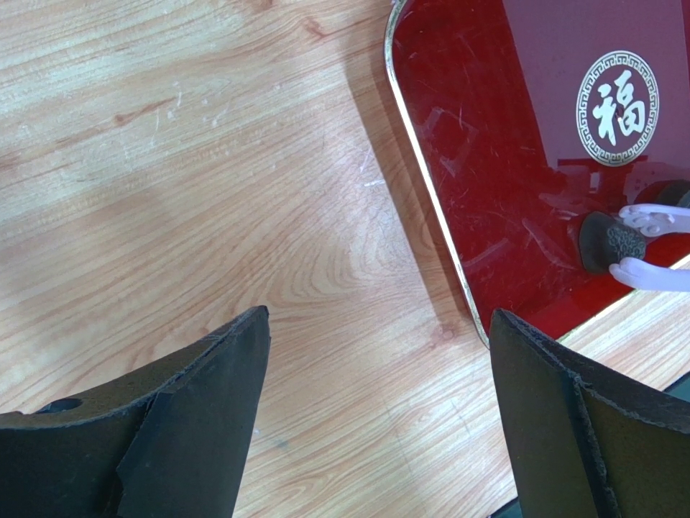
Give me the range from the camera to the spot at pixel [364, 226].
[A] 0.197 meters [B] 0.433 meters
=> [A]
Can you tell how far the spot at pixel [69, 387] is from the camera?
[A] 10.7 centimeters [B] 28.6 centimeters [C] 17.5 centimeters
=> [C]
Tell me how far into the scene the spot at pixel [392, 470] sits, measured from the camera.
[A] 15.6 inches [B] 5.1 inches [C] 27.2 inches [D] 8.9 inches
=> [D]
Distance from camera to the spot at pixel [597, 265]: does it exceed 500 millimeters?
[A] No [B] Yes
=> [A]
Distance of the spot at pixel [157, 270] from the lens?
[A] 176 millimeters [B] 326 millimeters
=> [A]
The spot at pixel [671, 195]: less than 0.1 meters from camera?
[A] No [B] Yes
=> [A]
